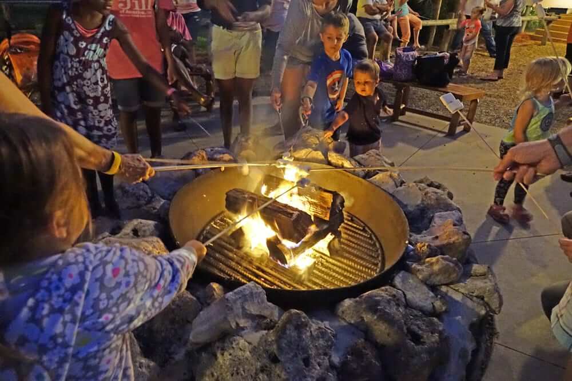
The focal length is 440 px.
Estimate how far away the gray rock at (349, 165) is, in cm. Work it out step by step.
Opposite edges: (327, 156), (366, 172)
True size ≈ 30.2 cm
Size in the image = sqrt((366 - 327)^2 + (172 - 156)^2) = 42 px
Distance from the camera = focal length * true size / size in the image = 440 * 30.2 / 42 = 316.4 cm
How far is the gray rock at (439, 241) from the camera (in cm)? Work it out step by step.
Opposite edges: (411, 235), (470, 245)
True size ≈ 32.2 cm
Size in the image = sqrt((470 - 411)^2 + (245 - 235)^2) = 60 px
Distance from the camera = focal length * true size / size in the image = 440 * 32.2 / 60 = 236.1 cm
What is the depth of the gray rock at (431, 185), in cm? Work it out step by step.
Opposite edges: (414, 180), (453, 199)
True size ≈ 30.9 cm
Size in the image = sqrt((453 - 414)^2 + (199 - 180)^2) = 43 px
Distance from the camera = focal length * true size / size in the image = 440 * 30.9 / 43 = 316.2 cm
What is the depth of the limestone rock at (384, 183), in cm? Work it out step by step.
Opposite edges: (367, 179), (405, 182)
True size ≈ 25.8 cm
Size in the image = sqrt((405 - 367)^2 + (182 - 179)^2) = 38 px
Distance from the camera = focal length * true size / size in the image = 440 * 25.8 / 38 = 298.7 cm
